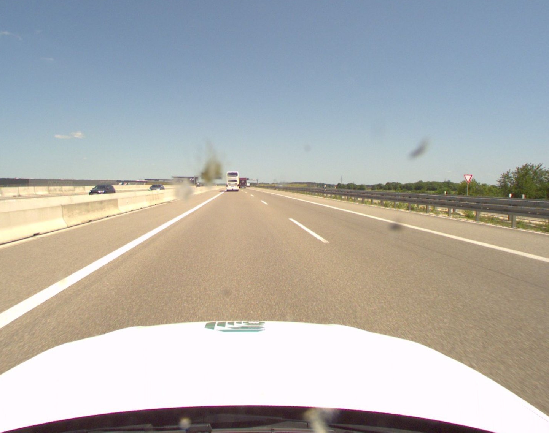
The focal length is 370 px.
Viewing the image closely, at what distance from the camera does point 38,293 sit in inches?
193

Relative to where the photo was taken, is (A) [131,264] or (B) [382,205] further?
(B) [382,205]

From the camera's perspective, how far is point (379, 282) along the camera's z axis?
235 inches

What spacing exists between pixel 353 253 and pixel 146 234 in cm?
612

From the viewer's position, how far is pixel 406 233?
11.7 metres

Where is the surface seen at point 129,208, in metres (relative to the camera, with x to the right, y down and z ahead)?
(-8.15, -0.43, 19.81)

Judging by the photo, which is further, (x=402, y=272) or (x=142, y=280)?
(x=402, y=272)

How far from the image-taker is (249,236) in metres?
10.6

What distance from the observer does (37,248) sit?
8321mm

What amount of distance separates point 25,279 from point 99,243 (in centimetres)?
367

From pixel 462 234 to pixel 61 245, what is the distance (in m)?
11.0

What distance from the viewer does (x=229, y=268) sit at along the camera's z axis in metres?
6.65

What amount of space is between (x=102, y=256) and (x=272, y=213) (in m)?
12.1

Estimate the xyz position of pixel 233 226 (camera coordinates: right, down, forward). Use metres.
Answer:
(-1.53, 0.34, 13.01)

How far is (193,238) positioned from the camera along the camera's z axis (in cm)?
1009

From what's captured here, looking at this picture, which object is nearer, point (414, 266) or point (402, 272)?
point (402, 272)

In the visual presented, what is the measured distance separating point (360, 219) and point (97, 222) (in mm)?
10845

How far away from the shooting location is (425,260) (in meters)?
7.71

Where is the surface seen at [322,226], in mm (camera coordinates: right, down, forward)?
(1580, 305, 13171)

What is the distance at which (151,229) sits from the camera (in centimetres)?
1224

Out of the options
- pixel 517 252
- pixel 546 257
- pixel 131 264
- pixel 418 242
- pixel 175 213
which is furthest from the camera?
pixel 175 213

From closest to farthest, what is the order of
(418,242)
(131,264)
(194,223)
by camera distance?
(131,264), (418,242), (194,223)

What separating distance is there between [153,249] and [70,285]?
312 centimetres
